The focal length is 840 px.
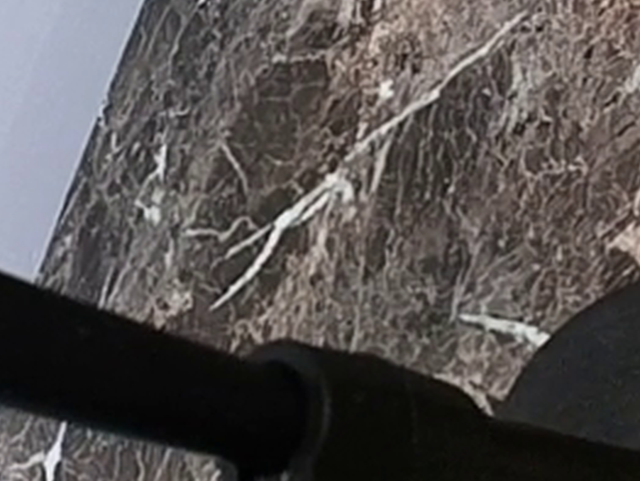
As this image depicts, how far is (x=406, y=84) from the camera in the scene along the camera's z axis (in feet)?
1.016

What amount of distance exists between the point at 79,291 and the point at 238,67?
14.5cm

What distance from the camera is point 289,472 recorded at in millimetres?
88

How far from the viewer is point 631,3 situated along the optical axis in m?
0.249

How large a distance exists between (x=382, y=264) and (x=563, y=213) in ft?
0.228

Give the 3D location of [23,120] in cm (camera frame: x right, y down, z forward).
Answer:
(-17.8, -7.0, 47.8)

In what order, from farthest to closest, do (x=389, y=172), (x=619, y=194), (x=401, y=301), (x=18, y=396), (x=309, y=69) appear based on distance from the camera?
1. (x=309, y=69)
2. (x=389, y=172)
3. (x=401, y=301)
4. (x=619, y=194)
5. (x=18, y=396)

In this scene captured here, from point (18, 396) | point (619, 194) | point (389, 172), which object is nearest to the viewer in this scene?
point (18, 396)

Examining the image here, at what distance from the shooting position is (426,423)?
106 millimetres

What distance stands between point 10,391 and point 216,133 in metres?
0.324

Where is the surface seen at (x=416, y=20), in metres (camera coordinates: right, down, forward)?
(0.038, -0.084, 0.315)

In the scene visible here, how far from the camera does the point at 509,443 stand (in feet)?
0.405

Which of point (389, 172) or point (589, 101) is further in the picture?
point (389, 172)

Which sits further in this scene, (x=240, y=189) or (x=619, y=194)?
(x=240, y=189)

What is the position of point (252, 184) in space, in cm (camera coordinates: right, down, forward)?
(-2.8, -2.4, 35.4)

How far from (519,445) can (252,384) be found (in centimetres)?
5.8

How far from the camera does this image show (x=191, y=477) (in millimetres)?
323

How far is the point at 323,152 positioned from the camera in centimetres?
32.9

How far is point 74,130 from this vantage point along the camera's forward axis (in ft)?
1.645

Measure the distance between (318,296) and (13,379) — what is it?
24.1cm

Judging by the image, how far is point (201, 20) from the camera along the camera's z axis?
430mm

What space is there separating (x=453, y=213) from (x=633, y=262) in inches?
2.72

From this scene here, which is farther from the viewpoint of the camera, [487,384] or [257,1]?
[257,1]
